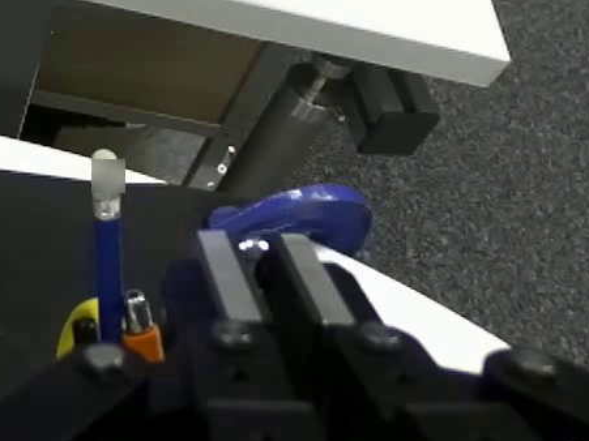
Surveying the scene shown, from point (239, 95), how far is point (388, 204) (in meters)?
0.76

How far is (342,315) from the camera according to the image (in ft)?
0.47

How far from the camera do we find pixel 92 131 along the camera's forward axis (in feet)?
3.06

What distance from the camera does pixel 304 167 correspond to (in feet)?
5.02

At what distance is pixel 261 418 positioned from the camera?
0.10 m

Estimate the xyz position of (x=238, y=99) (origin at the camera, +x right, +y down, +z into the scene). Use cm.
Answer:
(-5.2, -11.2, 83.4)

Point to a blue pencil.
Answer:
(110, 265)

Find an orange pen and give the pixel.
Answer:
(143,345)

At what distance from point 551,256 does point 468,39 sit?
1.14 m

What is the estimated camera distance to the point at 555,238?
1.68 m

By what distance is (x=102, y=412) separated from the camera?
0.11 meters

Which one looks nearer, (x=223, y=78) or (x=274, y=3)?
(x=274, y=3)

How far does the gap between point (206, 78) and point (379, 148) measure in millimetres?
261

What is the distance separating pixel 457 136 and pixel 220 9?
1268 millimetres

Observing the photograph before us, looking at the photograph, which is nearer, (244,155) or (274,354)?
(274,354)

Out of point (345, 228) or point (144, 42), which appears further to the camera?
point (144, 42)

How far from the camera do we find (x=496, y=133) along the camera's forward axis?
178.0cm

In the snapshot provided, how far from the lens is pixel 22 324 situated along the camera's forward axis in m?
0.36

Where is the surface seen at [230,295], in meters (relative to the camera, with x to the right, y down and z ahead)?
(-0.010, 0.012, 0.141)
